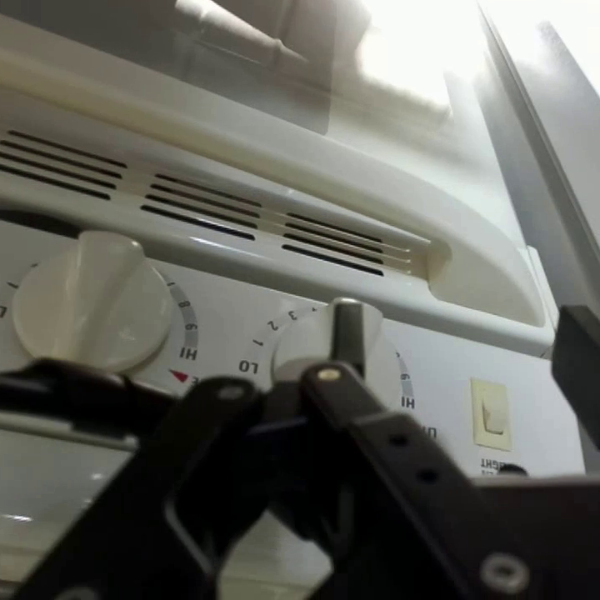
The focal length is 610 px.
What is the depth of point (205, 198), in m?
0.279
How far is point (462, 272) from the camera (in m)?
0.302
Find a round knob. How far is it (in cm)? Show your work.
Location: (92, 301)
Edges: (32, 354), (153, 267)
Size in the image = sqrt((153 - 32)^2 + (354 - 267)^2) = 149 px
Real size ≈ 5.0 cm
Depth = focal length * real size / size in the image = 610 * 5.0 / 149 = 20.5 cm
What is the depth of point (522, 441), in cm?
25.8
